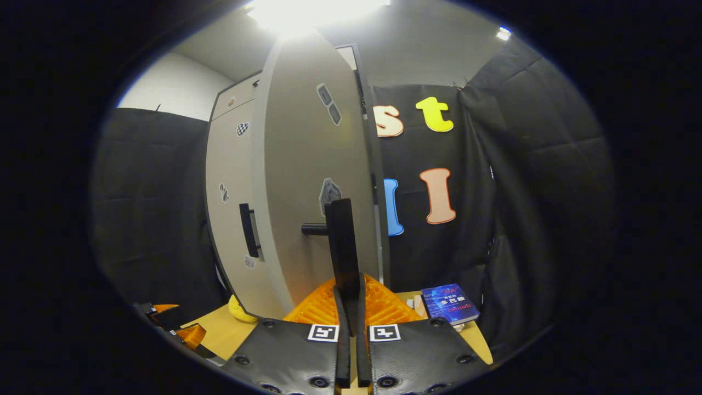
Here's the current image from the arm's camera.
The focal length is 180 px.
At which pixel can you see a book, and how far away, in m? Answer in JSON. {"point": [451, 305], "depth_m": 0.484}
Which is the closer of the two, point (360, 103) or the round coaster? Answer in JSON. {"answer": null}
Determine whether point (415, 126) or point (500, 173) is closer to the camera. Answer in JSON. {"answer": "point (500, 173)"}
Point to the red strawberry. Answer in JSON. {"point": null}
